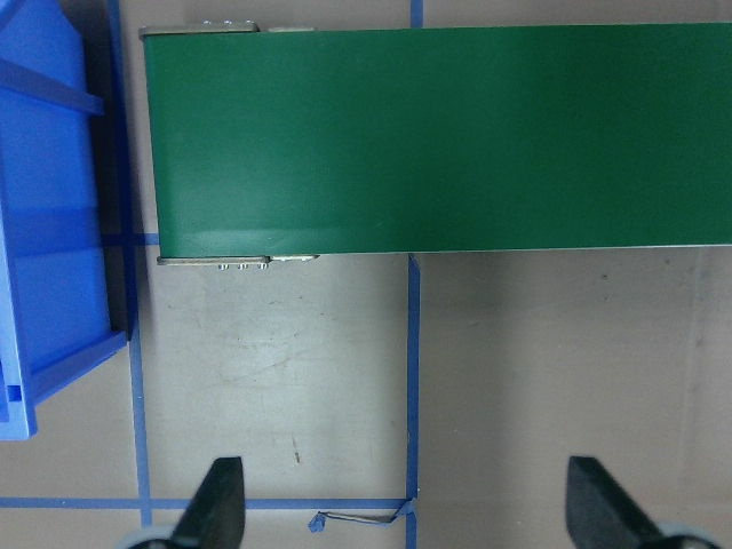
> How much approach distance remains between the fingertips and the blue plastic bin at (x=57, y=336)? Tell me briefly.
20.8 centimeters.
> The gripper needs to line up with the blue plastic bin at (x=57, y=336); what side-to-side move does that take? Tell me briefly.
Something like 23.2 centimeters left.
